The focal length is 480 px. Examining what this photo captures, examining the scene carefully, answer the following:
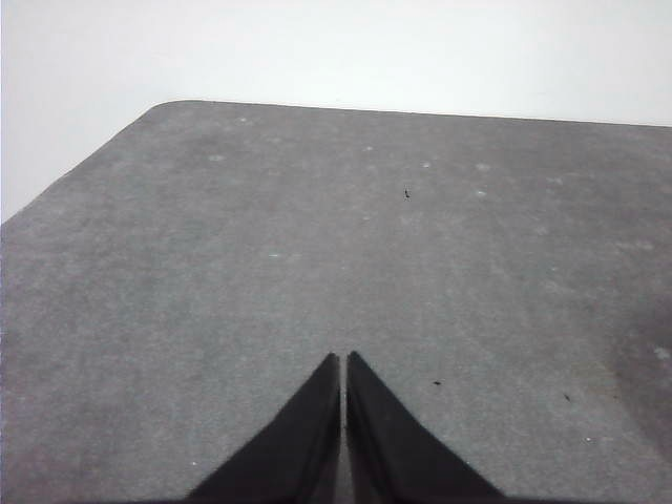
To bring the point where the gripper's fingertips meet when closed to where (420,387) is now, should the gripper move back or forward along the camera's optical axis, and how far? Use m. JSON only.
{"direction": "forward", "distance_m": 0.145}

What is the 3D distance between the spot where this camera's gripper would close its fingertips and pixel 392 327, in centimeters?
19.0

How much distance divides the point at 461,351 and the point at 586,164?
0.38 metres

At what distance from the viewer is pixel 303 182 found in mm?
493

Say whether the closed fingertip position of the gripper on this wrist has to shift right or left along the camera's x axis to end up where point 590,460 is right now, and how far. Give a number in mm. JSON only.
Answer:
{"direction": "right", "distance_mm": 120}

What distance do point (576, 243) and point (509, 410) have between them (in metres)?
0.21

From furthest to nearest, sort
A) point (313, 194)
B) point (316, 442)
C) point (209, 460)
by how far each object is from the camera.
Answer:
point (313, 194), point (209, 460), point (316, 442)

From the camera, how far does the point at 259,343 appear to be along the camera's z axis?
0.963 feet

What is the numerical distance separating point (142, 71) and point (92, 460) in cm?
60.7

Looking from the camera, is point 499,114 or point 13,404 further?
point 499,114

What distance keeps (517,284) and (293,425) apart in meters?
0.30

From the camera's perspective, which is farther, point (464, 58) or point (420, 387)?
point (464, 58)

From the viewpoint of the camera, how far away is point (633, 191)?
508mm

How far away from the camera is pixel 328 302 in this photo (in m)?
0.33

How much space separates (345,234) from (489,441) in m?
0.21

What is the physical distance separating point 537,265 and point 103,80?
644mm

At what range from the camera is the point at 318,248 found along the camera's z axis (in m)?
0.39

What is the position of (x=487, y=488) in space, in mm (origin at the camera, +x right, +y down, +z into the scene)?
(21, 34, 69)

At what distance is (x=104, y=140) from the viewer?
739 mm

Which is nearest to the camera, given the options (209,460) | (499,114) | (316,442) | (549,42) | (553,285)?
(316,442)

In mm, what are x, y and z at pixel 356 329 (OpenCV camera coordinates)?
(8, 50, 308)

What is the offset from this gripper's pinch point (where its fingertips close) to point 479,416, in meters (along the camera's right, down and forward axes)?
(0.071, 0.057, 0.131)

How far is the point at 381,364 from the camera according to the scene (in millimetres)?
282

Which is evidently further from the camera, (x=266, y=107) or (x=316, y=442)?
(x=266, y=107)

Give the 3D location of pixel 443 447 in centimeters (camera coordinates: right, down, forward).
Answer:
(1.7, 3.2, 7.9)

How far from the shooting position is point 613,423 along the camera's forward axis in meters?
0.25

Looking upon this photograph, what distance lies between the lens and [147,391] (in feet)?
0.85
